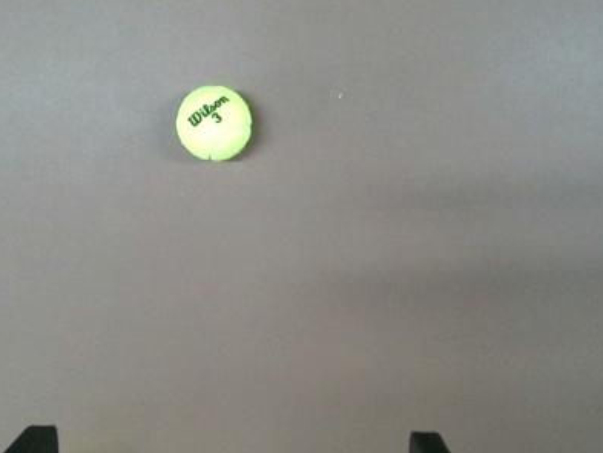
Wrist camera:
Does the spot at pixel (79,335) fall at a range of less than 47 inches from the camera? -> yes
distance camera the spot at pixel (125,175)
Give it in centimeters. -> 59.1
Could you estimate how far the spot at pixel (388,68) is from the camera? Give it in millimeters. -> 583
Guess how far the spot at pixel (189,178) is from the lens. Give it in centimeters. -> 59.4
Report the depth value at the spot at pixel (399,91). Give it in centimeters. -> 58.7
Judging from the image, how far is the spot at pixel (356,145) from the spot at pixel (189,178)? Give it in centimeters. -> 17.0
